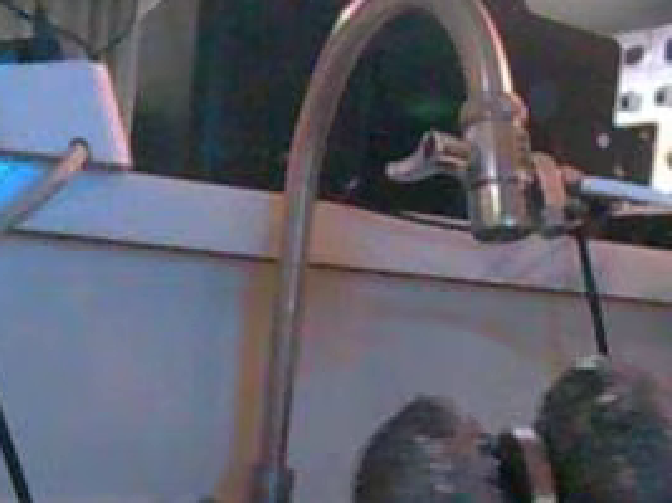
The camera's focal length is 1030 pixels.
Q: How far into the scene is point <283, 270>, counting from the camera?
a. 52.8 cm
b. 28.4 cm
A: a
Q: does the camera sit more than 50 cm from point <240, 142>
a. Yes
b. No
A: a
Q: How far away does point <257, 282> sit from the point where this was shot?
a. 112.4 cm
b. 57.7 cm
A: b
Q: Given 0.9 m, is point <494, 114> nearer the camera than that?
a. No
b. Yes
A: b
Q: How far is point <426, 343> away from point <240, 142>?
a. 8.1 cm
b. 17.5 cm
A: b
